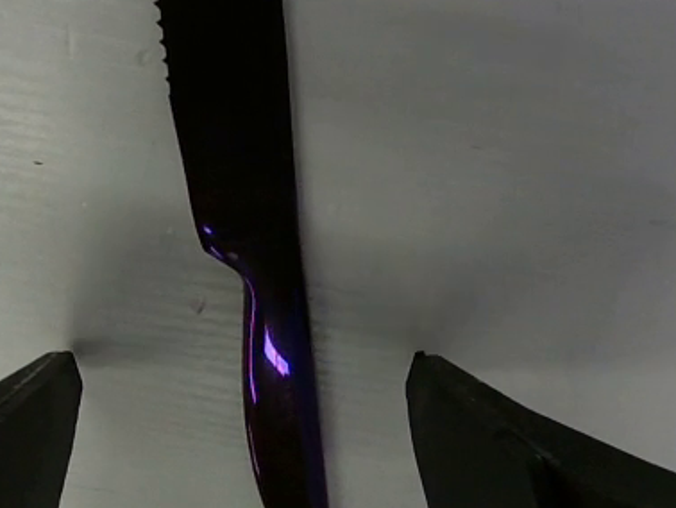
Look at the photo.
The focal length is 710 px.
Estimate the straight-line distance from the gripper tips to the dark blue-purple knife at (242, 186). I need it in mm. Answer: 42 mm
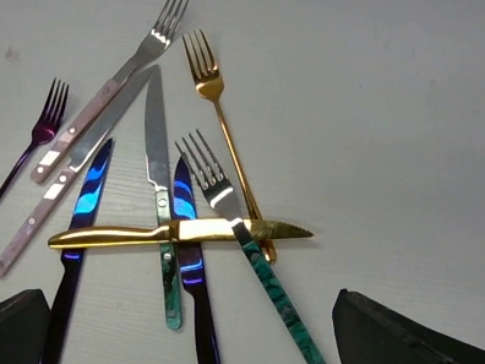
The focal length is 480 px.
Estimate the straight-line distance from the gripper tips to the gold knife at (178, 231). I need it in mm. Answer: 242 mm
